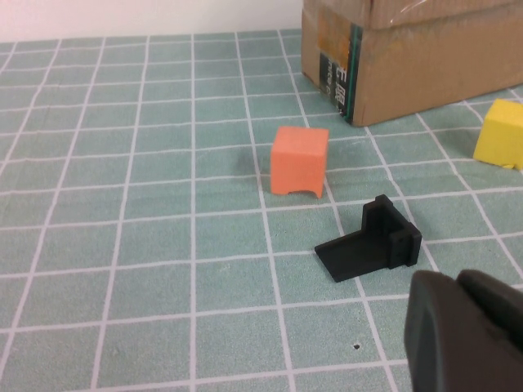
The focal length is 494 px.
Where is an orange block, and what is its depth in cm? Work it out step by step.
Location: (299, 160)
Opposite edges: (296, 192), (301, 127)
Span in the image = sqrt((301 - 296)^2 + (192 - 127)^2) = 65 px
Real span: about 4.5 cm
Depth = focal length * real span / span in the image = 494 * 4.5 / 65 = 34.2 cm
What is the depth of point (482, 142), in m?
0.368
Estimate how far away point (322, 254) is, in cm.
30.6
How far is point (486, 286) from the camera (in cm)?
10.0
